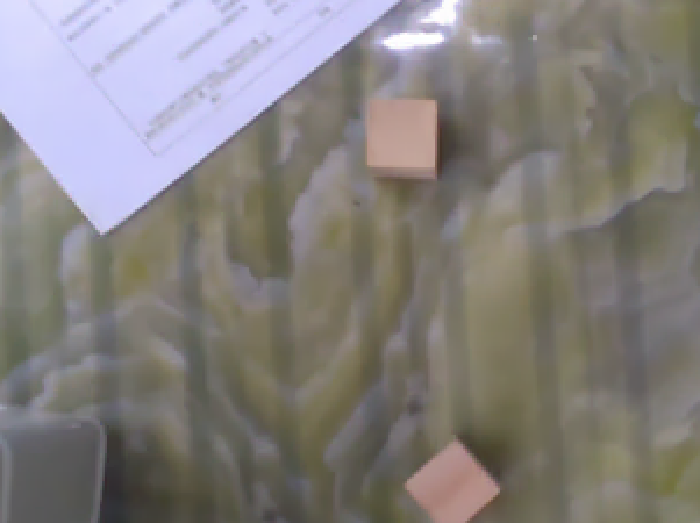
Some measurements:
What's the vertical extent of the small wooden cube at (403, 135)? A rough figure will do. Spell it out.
thirty millimetres

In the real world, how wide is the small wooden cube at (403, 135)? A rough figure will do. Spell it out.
thirty millimetres

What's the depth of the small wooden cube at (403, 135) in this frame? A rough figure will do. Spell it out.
four hundred forty-eight millimetres

